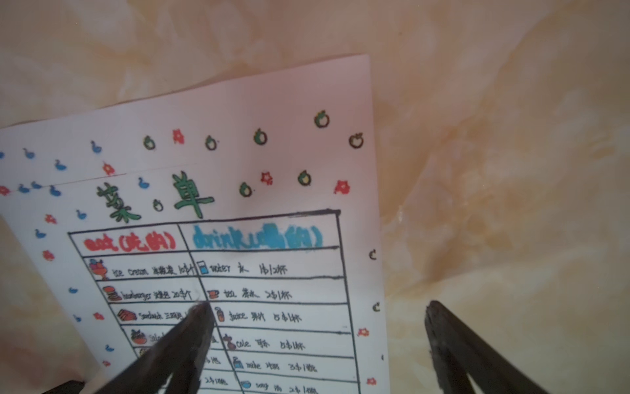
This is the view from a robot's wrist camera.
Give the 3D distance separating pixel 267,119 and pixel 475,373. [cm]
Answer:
11.0 cm.
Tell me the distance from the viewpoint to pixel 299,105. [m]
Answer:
0.089 m.
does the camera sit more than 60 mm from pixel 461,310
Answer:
Yes.
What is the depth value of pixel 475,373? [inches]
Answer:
2.7 in.
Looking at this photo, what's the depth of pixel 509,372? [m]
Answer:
0.061 m.
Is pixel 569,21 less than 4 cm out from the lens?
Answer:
No.
